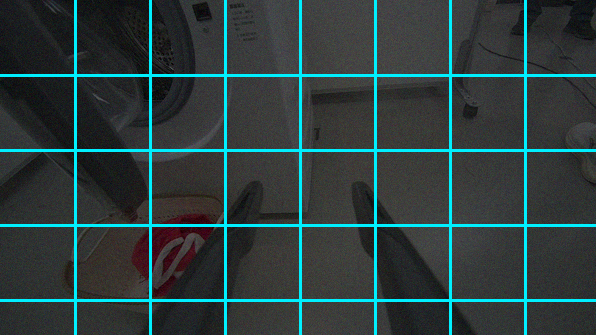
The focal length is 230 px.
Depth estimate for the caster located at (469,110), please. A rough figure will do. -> 32 inches
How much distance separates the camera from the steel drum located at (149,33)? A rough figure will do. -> 26 inches
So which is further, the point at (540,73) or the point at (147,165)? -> the point at (540,73)
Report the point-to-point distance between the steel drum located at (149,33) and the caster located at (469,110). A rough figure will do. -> 43 inches
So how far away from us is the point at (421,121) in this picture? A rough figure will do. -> 34 inches
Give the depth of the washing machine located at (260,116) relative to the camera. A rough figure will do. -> 16 inches
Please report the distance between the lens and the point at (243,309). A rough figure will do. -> 18 inches
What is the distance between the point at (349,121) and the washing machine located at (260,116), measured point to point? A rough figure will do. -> 24 inches
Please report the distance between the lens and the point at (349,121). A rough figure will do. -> 36 inches
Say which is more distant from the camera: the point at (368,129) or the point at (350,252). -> the point at (368,129)
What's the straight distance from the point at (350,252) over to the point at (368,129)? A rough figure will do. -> 21 inches
